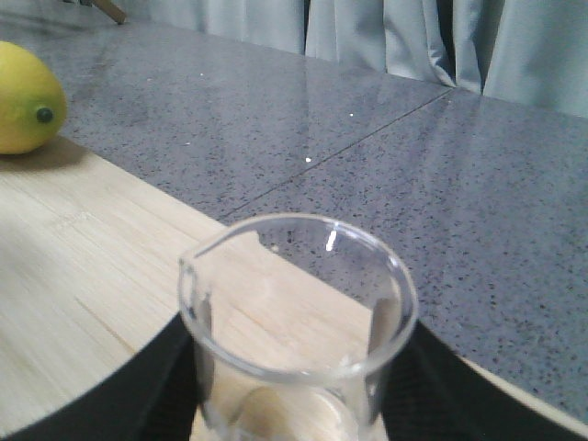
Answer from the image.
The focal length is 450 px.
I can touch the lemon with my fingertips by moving 14 cm to the left, 4 cm up and 15 cm forward.
